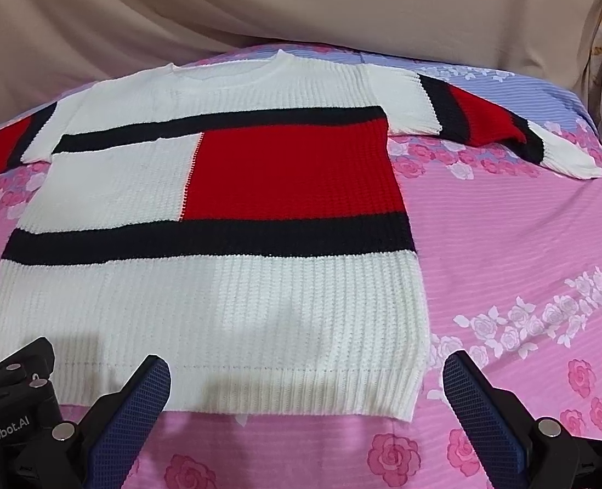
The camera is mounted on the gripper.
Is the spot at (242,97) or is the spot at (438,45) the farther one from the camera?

the spot at (438,45)

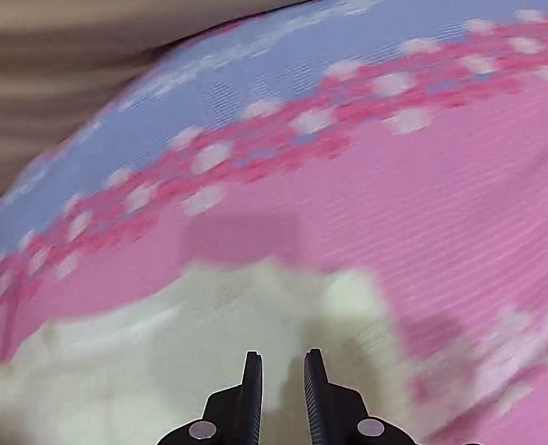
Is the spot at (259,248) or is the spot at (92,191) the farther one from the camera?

the spot at (92,191)

